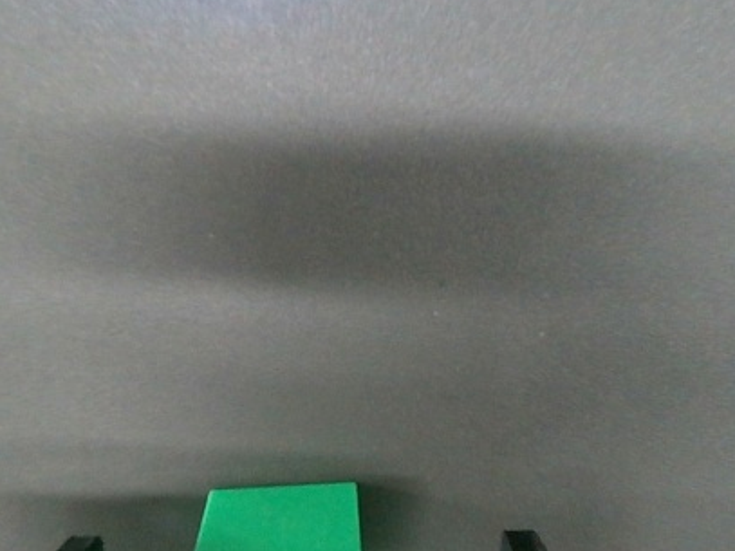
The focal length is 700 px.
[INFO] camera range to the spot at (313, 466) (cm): 16.0
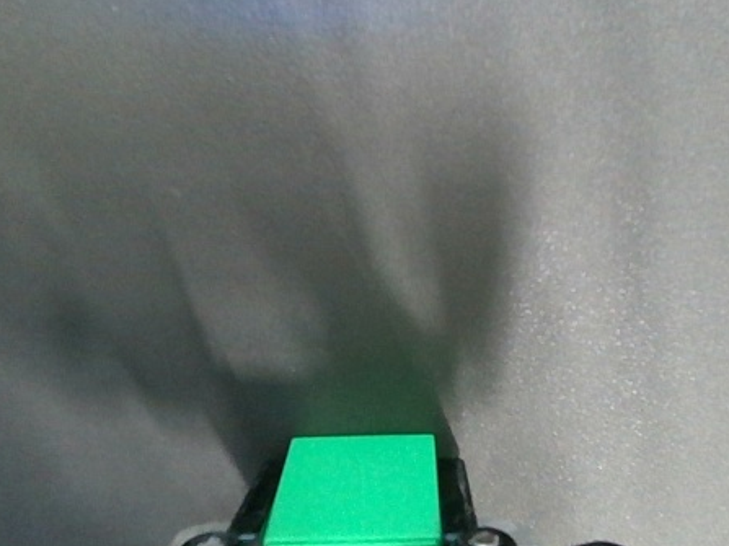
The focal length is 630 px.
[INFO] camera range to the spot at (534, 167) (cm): 12.6
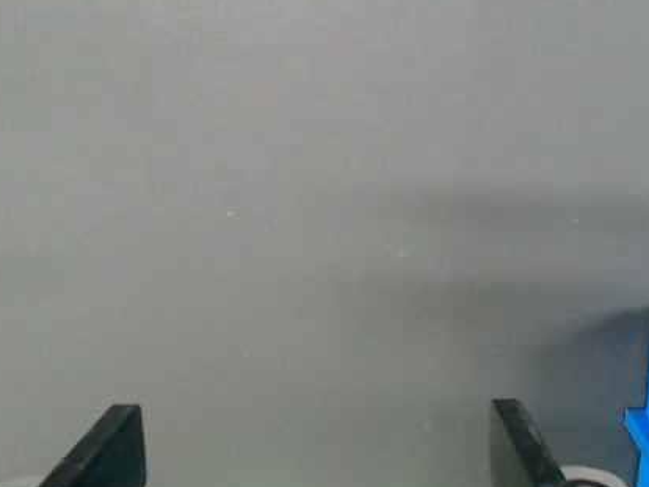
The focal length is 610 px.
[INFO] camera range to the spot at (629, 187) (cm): 50.9
